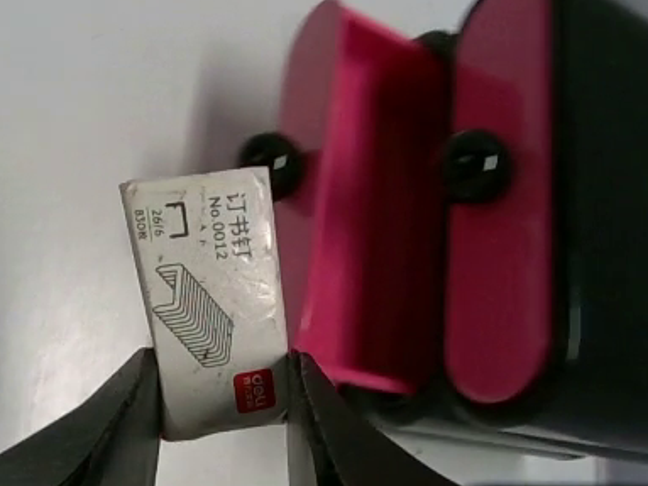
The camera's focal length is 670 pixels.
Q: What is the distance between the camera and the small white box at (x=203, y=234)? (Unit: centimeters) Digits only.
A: 13.3
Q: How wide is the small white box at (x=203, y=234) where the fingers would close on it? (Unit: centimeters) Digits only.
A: 2.7
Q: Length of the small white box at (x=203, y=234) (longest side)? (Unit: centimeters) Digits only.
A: 5.3
